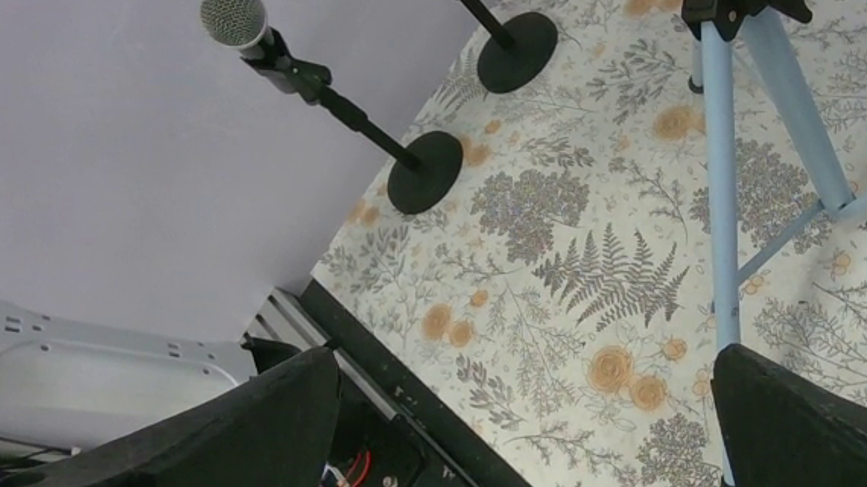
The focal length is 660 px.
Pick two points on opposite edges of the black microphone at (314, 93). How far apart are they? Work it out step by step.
Real span ≈ 31.3 cm
Edge pixels: (201, 11), (449, 190)
Span in the image = √((449 - 201)² + (190 - 11)²) = 306 px
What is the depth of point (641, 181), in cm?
60.1
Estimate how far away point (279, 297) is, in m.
0.87
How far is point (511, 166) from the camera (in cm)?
71.3
